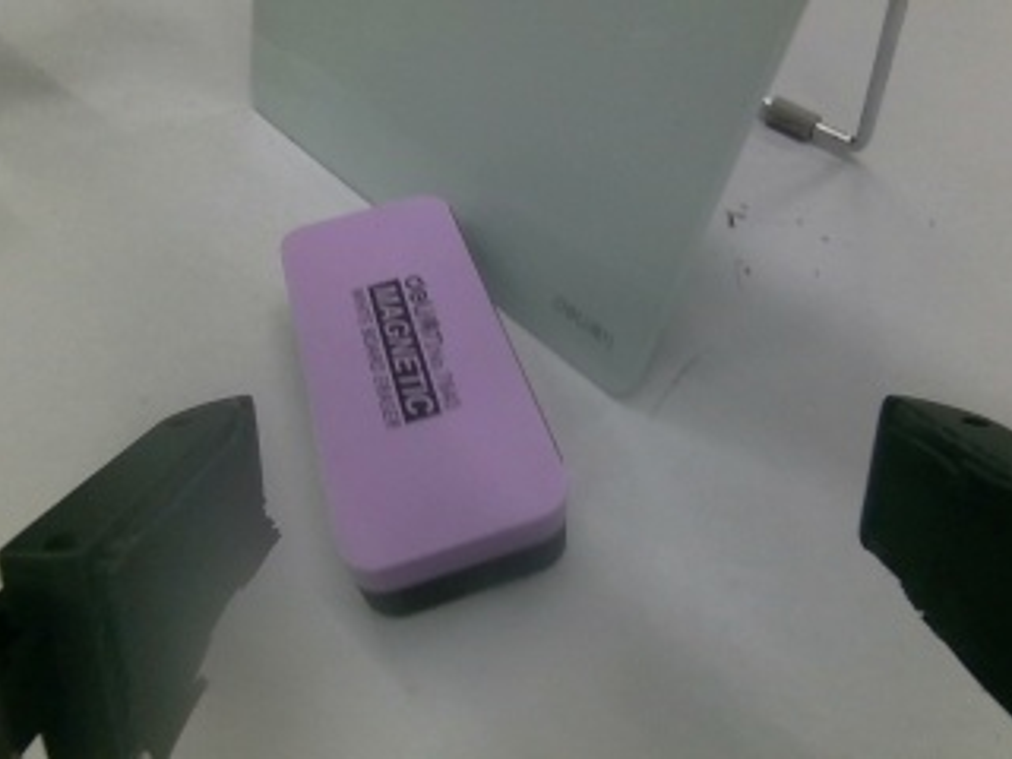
Q1. How far off is the eraser at x=447, y=485 from whoever took this picture in cm?
A1. ~14.5 cm.

Q2. Width of the eraser at x=447, y=485 greater than 9 cm? Return a boolean.
A2. False

